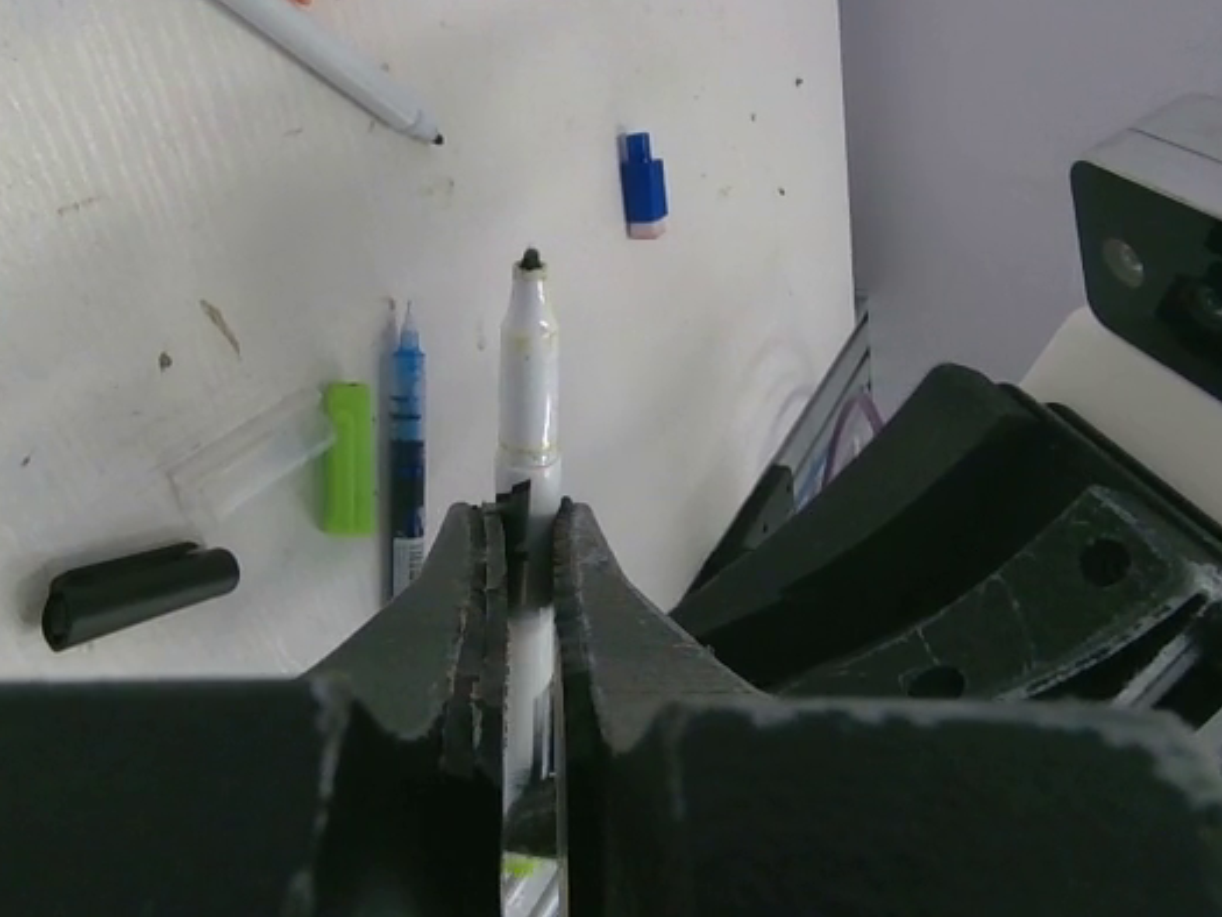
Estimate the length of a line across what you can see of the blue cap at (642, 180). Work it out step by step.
Real span ≈ 3.3 cm
Edge pixels: (638, 133), (646, 221)
Apparent span = √((646 − 638)² + (221 − 133)²) = 88 px
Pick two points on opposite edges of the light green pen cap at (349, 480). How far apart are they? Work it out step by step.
Real span ≈ 3.9 cm
Edge pixels: (349, 382), (349, 534)
Apparent span = 534 − 382 = 152 px
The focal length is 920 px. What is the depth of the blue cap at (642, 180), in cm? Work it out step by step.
Depth = focal length × real span ÷ apparent span = 920 × 3.3 ÷ 88 = 34.5 cm
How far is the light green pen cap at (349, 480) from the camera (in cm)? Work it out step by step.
Depth = focal length × real span ÷ apparent span = 920 × 3.9 ÷ 152 = 23.6 cm
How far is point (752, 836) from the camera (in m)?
0.030
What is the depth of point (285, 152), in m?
0.217
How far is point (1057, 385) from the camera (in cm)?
18.6
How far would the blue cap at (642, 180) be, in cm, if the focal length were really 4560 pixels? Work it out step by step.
Depth = focal length × real span ÷ apparent span = 4560 × 3.3 ÷ 88 = 171.0 cm
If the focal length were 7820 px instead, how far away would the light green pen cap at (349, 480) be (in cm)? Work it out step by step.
Depth = focal length × real span ÷ apparent span = 7820 × 3.9 ÷ 152 = 200.6 cm
